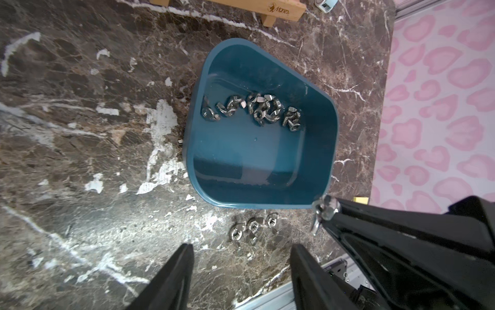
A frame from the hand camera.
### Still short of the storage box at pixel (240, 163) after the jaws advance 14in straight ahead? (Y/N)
N

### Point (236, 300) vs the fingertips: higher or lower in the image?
lower

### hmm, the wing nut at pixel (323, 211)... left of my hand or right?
right

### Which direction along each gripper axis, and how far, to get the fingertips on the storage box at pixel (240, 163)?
left 0.1cm / down 4.1cm / forward 16.5cm

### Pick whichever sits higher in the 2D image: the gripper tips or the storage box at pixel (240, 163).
the storage box at pixel (240, 163)

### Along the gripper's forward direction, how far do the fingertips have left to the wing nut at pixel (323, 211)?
2.8cm

